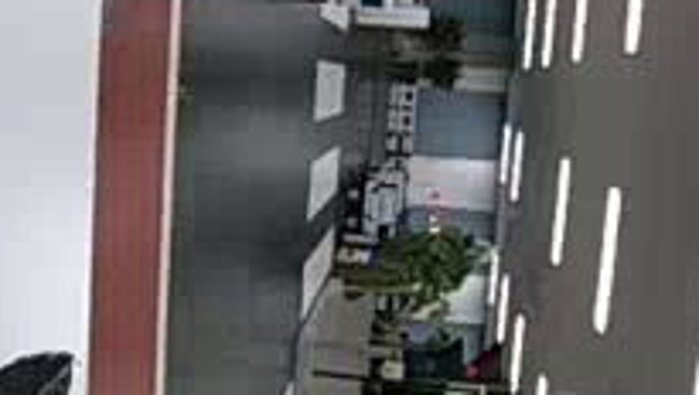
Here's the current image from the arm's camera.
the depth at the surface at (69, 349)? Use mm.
It's 553 mm away.

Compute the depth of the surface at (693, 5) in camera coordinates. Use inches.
It's roughly 183.0 in from the lens.

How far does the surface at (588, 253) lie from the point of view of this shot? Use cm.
711.4 cm or so.

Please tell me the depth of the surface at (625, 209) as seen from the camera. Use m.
It's roughly 6.005 m from the lens.

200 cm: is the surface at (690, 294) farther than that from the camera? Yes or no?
yes

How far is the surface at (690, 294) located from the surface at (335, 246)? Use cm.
~521.4 cm

